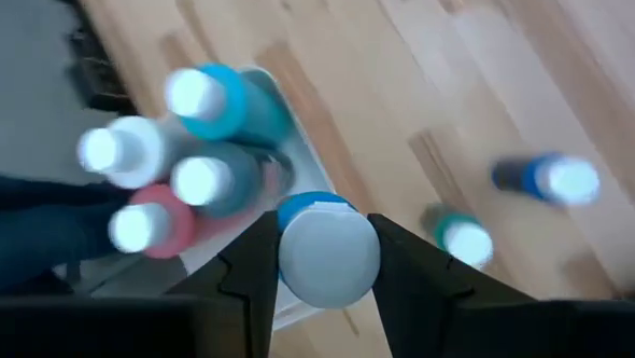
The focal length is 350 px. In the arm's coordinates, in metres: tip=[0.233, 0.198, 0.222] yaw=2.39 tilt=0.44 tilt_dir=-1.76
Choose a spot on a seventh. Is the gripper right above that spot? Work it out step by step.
Seventh: pixel (329, 255)
Spot straight below the gripper: (325, 227)
Error right in the image: about 0.003 m
Error up in the image: about -0.004 m
Image right, in the arm's axes = (cos(yaw), sin(yaw)) = (cos(2.39), sin(2.39)) = (-0.731, 0.683)
Image up, in the arm's axes = (-sin(yaw), cos(yaw)) = (-0.683, -0.731)
Move = error right * image right + error up * image up = 0.003 * (-0.731, 0.683) + (-0.004) * (-0.683, -0.731) = (0.001, 0.005) m
Target = tip + move = (0.233, 0.198) + (0.001, 0.005) = (0.234, 0.203) m
Distance to move = sqrt(0.001^2 + 0.005^2) = 0.005 m
Lined up (within 0.02 m)? 0.005 < 0.02, so yes
